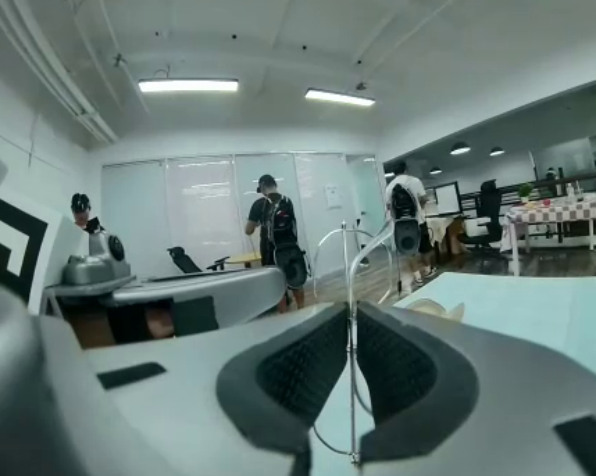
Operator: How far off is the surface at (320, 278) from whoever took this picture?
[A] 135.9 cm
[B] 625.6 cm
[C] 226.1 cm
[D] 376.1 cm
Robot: [D]
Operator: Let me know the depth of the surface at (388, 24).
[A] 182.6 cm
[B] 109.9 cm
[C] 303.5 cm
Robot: [A]
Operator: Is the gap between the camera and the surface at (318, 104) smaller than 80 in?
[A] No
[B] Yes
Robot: [A]
